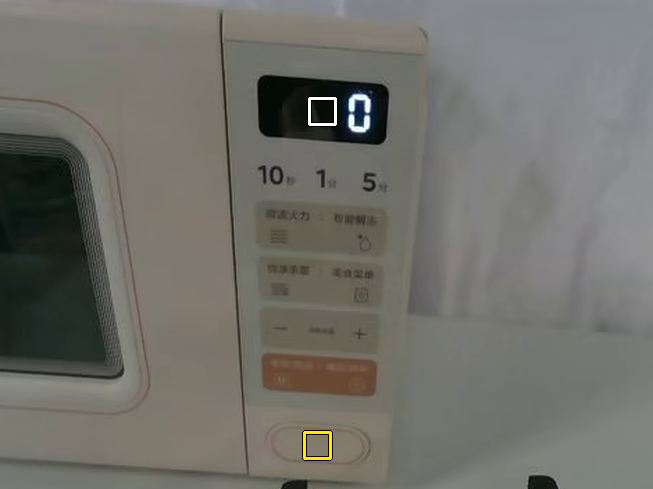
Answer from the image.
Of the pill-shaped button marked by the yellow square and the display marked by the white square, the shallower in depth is the display.
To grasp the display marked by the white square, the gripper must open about 2.6cm.
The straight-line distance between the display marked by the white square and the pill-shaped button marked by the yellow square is 19.9cm.
